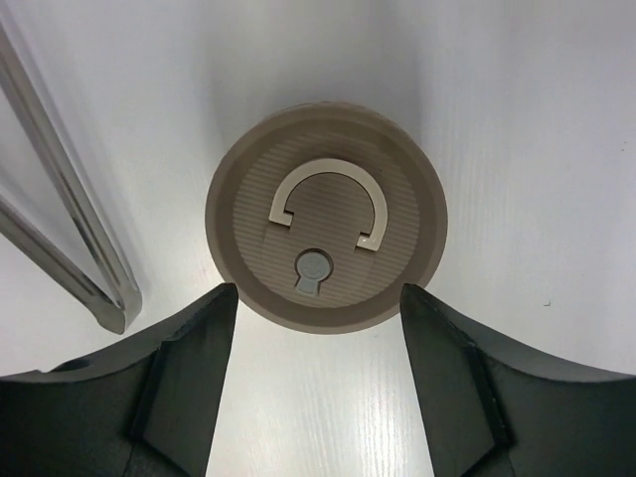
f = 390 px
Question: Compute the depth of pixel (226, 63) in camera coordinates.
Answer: I'd say 215 millimeters.

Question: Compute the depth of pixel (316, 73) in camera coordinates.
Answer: I'd say 215 millimeters.

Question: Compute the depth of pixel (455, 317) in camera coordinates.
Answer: I'd say 107 millimeters.

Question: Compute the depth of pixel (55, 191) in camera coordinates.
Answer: I'd say 248 millimeters.

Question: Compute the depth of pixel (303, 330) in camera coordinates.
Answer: I'd say 200 millimeters.

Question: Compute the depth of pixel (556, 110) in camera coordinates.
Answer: I'd say 216 millimeters.

